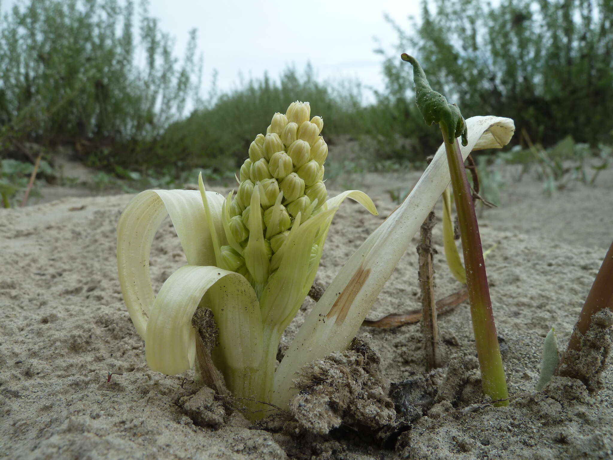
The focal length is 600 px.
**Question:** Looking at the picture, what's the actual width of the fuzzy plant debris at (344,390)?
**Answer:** 29 mm

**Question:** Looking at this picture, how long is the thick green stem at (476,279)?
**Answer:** 88 mm

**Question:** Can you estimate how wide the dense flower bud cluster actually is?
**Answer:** 29 mm

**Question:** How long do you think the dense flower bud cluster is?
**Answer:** 57 mm

